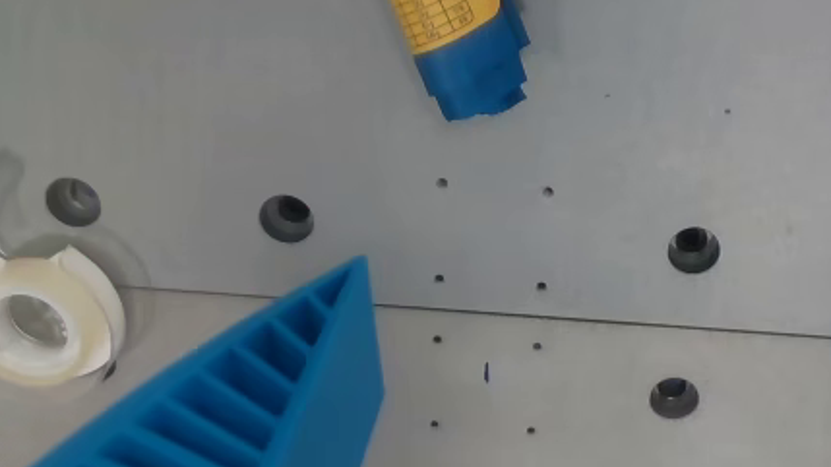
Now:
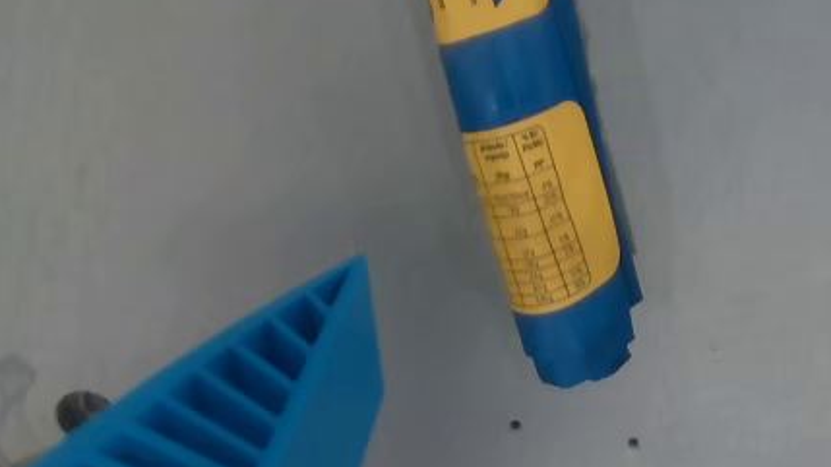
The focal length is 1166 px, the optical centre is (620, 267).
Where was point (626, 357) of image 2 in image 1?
[521, 97]
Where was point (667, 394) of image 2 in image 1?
[572, 143]
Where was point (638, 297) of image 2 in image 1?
[525, 41]
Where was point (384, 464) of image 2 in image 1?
[333, 228]
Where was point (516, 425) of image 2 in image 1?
[440, 182]
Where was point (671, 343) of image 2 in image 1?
[568, 94]
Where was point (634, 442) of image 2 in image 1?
[548, 191]
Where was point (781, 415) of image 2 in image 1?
[675, 155]
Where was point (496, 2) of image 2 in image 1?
out of view
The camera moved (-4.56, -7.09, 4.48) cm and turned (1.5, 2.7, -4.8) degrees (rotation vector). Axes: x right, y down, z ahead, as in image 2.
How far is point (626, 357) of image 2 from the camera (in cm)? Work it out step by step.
Match in image 1: (521, 97)
Lens distortion: small
With the camera's turn undone = (521, 97) rotated by (-1.5, -2.7, 4.8) degrees = (479, 117)
Parallax in y = 117 - 357 = -240 px
Pixels from centre = 117 - 267 = -150 px
Depth = (focal length · move down - pixels from centre · move ahead) / parallax = (1166 · (-7.09) - (-150) · 4.48) / (-240) = (-8266.94 - (-672)) / (-240) = -7594.94 / (-240) = 31.6 cm
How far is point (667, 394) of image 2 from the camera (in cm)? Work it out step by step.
Match in image 1: (572, 143)
Lens distortion: small
With the camera's turn undone = (572, 143) rotated by (-1.5, -2.7, 4.8) degrees = (526, 168)
Parallax in y = 168 - 394 = -226 px
Pixels from centre = 168 - 267 = -99 px
Depth = (focal length · move down - pixels from centre · move ahead) / parallax = (1166 · (-7.09) - (-99) · 4.48) / (-226) = (-8266.94 - (-443.52)) / (-226) = -7823.42 / (-226) = 34.6 cm
